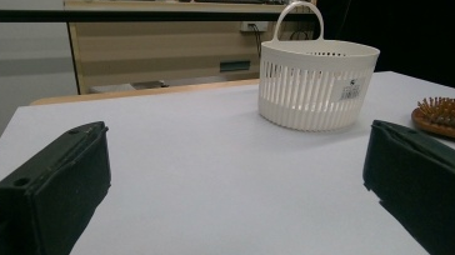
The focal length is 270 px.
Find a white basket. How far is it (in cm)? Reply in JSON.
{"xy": [315, 71], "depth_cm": 31.7}
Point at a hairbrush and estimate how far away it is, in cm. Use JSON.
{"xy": [440, 115], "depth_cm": 35.4}
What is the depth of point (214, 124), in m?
0.37
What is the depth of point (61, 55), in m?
1.28
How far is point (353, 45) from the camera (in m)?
0.40
